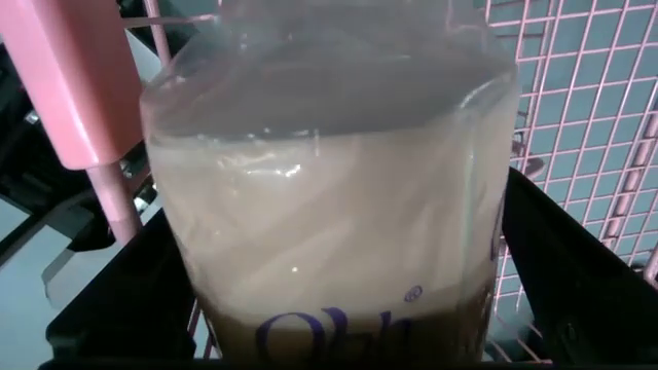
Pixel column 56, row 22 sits 3 in from the camera.
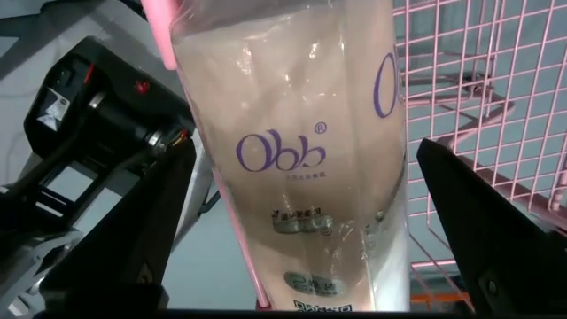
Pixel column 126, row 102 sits 24 in from the camera.
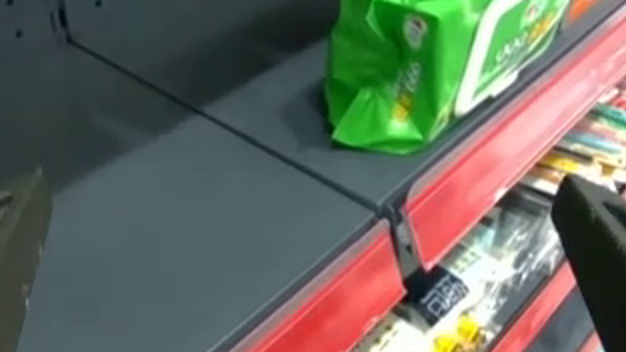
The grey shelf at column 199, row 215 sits 14 in from the camera.
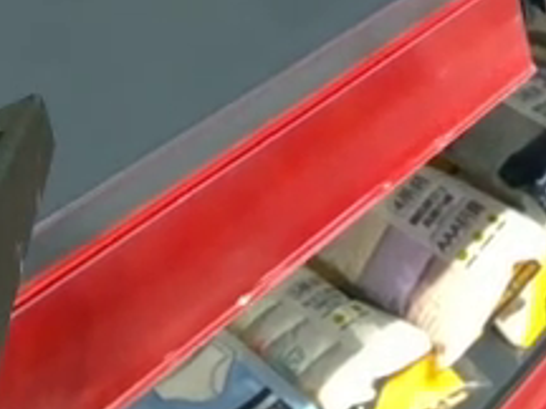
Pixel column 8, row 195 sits 4 in from the camera.
